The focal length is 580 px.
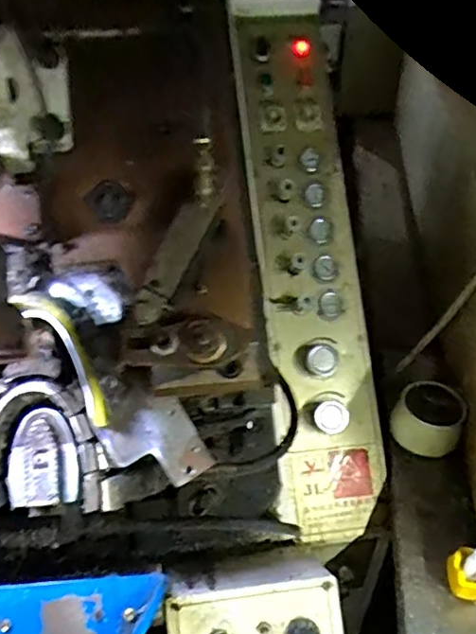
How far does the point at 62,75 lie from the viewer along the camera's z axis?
0.557 m

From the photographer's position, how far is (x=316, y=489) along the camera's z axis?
0.993m

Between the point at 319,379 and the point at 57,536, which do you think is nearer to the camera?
the point at 57,536

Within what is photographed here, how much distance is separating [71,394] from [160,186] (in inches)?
8.98

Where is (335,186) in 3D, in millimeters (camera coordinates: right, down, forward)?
(182, -243, 1095)

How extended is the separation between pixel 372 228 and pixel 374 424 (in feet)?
3.494

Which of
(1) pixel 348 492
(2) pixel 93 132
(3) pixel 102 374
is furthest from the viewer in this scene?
(1) pixel 348 492

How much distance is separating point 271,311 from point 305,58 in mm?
490

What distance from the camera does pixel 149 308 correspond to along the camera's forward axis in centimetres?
51.0

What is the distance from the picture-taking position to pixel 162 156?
579 millimetres

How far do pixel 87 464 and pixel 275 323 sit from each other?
1.673ft

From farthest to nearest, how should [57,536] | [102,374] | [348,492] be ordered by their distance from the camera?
1. [348,492]
2. [57,536]
3. [102,374]

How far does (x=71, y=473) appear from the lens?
1.987 feet

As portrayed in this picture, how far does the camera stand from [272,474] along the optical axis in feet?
3.145

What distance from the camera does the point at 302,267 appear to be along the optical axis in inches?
40.59

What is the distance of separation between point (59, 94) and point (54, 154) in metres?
0.063

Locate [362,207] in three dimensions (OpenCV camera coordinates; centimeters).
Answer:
(42.5, -37.1, 198.8)

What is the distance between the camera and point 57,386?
0.587m

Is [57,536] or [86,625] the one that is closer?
[86,625]

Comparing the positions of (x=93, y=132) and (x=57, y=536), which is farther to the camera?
(x=57, y=536)

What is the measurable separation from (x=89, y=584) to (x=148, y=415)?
241mm

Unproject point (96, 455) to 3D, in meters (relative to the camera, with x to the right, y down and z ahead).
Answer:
(-0.146, 0.143, 0.588)

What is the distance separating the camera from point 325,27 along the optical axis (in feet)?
7.466
